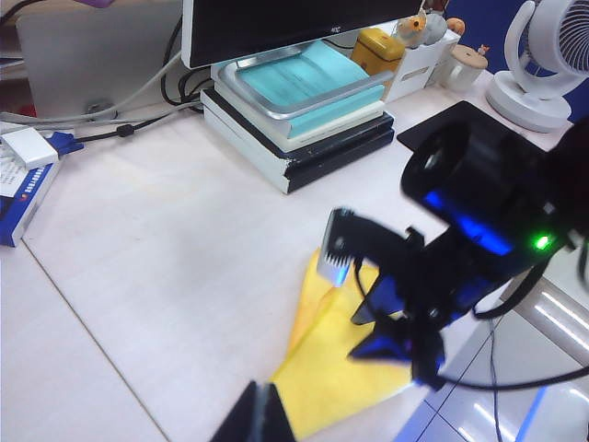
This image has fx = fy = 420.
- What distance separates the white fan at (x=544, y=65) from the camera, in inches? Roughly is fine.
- 38 in from the camera.
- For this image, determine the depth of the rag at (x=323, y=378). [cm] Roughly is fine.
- About 43 cm.
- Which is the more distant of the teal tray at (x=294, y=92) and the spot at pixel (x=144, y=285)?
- The farther one is the teal tray at (x=294, y=92).
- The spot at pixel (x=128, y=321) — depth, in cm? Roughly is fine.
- The spot at pixel (x=128, y=321) sits about 45 cm away.
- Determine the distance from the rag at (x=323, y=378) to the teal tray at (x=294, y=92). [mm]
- I get 430 mm.
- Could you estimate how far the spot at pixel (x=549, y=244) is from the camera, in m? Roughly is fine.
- Looks like 0.27 m.
